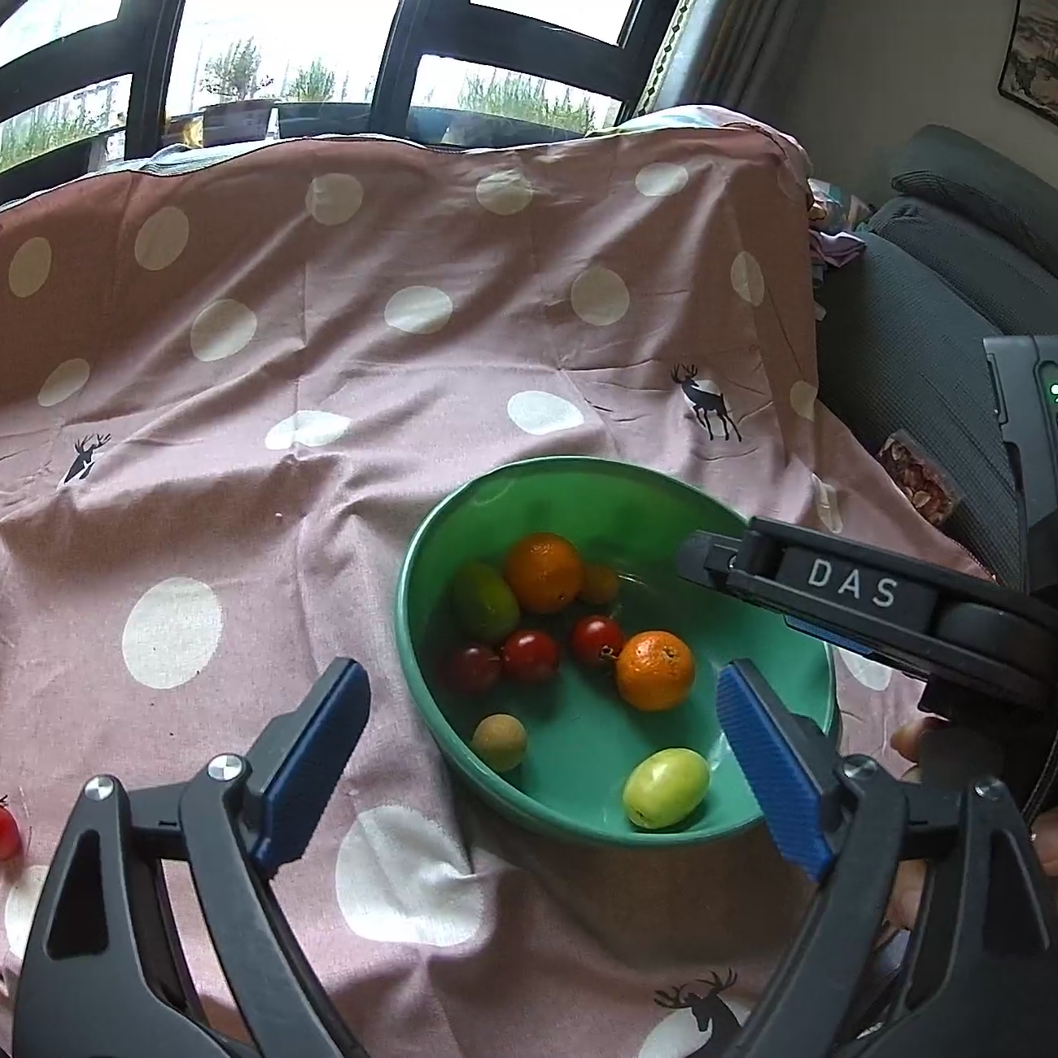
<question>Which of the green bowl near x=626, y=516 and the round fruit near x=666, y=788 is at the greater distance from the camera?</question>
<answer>The green bowl</answer>
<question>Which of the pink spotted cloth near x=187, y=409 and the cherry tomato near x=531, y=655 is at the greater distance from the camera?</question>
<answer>The pink spotted cloth</answer>
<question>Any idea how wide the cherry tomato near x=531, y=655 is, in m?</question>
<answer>0.028 m</answer>
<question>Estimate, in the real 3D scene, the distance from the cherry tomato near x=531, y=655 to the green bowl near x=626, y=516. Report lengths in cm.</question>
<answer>10.6 cm</answer>
